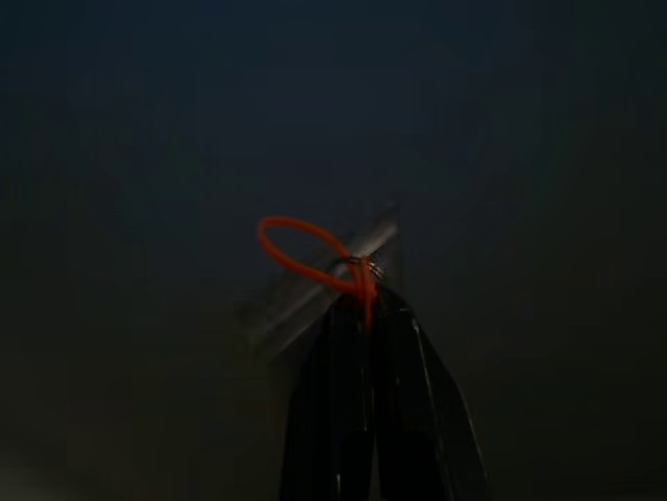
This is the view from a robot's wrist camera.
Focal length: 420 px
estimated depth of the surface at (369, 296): 4.0 inches
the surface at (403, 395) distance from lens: 2.9 inches
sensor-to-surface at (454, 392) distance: 3.1 inches
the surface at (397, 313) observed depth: 3.6 inches
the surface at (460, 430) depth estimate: 2.8 inches
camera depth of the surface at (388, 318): 3.4 inches
